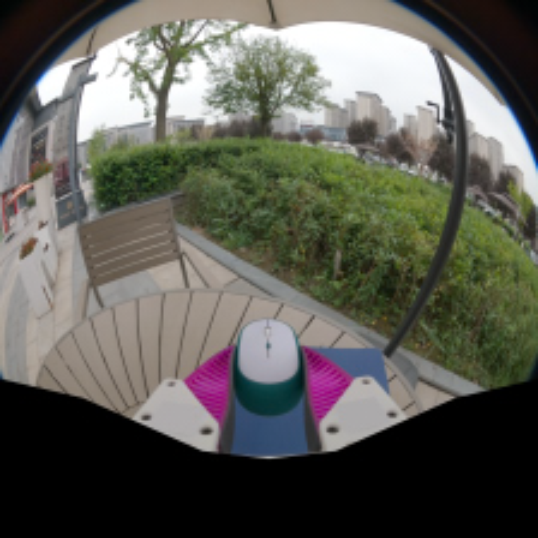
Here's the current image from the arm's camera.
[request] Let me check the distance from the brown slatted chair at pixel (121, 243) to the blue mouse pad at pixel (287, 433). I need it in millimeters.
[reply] 879mm
